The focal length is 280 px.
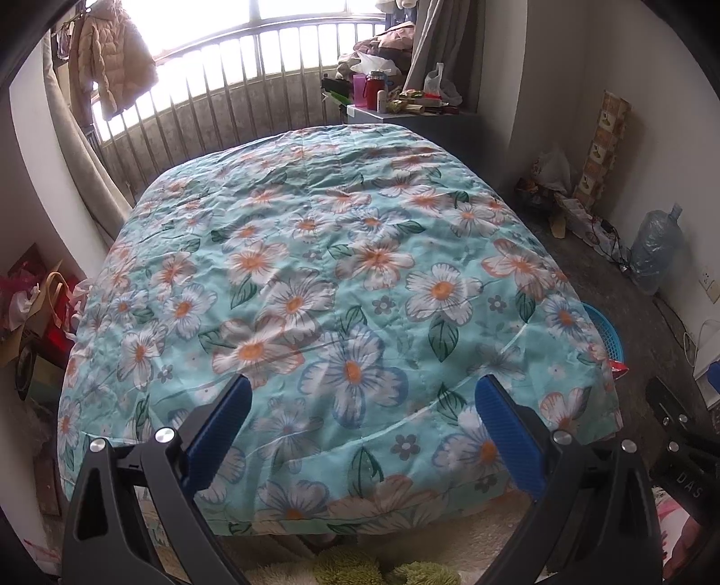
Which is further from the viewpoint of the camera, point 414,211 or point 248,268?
point 414,211

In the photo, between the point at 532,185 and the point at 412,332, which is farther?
the point at 532,185

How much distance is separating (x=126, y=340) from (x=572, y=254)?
4.717ft

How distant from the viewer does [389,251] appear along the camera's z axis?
25.9 centimetres

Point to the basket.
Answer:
(608, 335)

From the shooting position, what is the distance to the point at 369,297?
0.741 feet

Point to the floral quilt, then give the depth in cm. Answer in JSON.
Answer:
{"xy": [324, 279], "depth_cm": 23.8}

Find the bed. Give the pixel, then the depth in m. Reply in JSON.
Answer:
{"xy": [300, 300], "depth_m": 0.225}

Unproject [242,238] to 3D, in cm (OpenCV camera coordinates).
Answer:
(-13.1, -7.1, 28.2)

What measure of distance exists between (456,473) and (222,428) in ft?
0.473

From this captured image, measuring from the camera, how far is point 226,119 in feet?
5.306

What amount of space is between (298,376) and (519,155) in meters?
1.484

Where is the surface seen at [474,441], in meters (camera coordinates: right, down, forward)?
(0.076, 0.092, 0.157)

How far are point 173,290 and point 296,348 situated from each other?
0.518 ft

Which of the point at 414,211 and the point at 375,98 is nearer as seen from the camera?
the point at 414,211

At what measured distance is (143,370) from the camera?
0.598 ft

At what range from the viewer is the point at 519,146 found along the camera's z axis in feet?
3.478

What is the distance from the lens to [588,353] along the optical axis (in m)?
0.187

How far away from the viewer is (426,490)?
143 mm

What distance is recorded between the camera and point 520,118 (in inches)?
37.11
